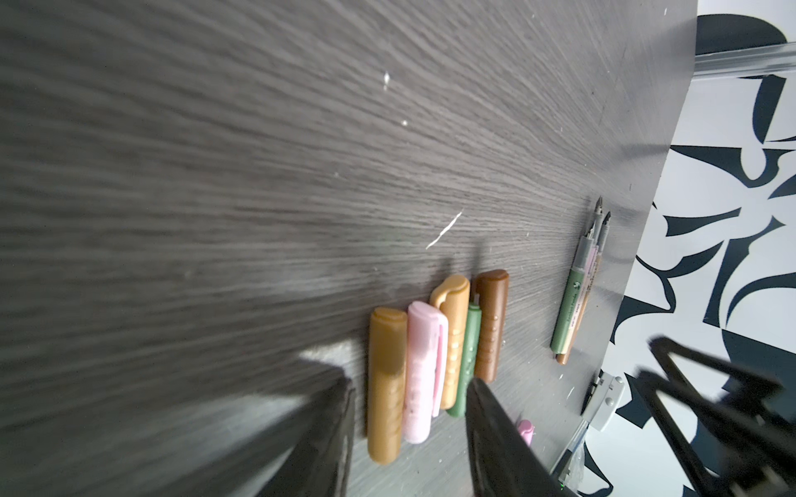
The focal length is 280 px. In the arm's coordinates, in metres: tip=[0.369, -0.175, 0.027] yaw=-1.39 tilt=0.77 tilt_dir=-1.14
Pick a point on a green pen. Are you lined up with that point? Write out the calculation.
Green pen: pixel (474, 311)
Where the gripper would land if lowered straight down: (396, 389)
Gap right in the picture ≈ 0.047 m
Gap up in the picture ≈ 0.010 m
Picture right, in the arm's axes = (cos(yaw), sin(yaw)) = (cos(-1.39), sin(-1.39)) = (0.180, -0.984)
Picture up, in the arm's axes = (-sin(yaw), cos(yaw)) = (0.984, 0.180)
Move = gap right * picture right + gap up * picture up = 0.047 * (0.180, -0.984) + 0.010 * (0.984, 0.180) = (0.018, -0.044) m
Goal = tip + move = (0.369, -0.175) + (0.018, -0.044) = (0.387, -0.219) m
Length of the move = sqrt(0.018^2 + (-0.044)^2) = 0.048 m
Lined up (within 0.02 m)? 0.048 >= 0.02, so no
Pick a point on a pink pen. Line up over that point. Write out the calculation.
Pink pen: pixel (427, 326)
Where the gripper would land if lowered straight down: (396, 389)
Gap right in the picture ≈ 0.016 m
Gap up in the picture ≈ 0.015 m
Picture right, in the arm's axes = (cos(yaw), sin(yaw)) = (cos(-1.39), sin(-1.39)) = (0.180, -0.984)
Picture up, in the arm's axes = (-sin(yaw), cos(yaw)) = (0.984, 0.180)
Move = gap right * picture right + gap up * picture up = 0.016 * (0.180, -0.984) + 0.015 * (0.984, 0.180) = (0.018, -0.013) m
Goal = tip + move = (0.369, -0.175) + (0.018, -0.013) = (0.387, -0.188) m
Length of the move = sqrt(0.018^2 + (-0.013)^2) = 0.022 m
Already lined up (within 0.02 m)? 0.022 >= 0.02, so no
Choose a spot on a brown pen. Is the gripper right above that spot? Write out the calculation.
Brown pen: pixel (388, 319)
Where the gripper would land if lowered straight down: (396, 389)
Gap right in the picture ≈ -0.002 m
Gap up in the picture ≈ 0.026 m
Picture right, in the arm's axes = (cos(yaw), sin(yaw)) = (cos(-1.39), sin(-1.39)) = (0.180, -0.984)
Picture up, in the arm's axes = (-sin(yaw), cos(yaw)) = (0.984, 0.180)
Move = gap right * picture right + gap up * picture up = -0.002 * (0.180, -0.984) + 0.026 * (0.984, 0.180) = (0.025, 0.007) m
Goal = tip + move = (0.369, -0.175) + (0.025, 0.007) = (0.394, -0.168) m
Length of the move = sqrt(0.025^2 + 0.007^2) = 0.026 m
Lined up (within 0.02 m)? 0.026 >= 0.02, so no
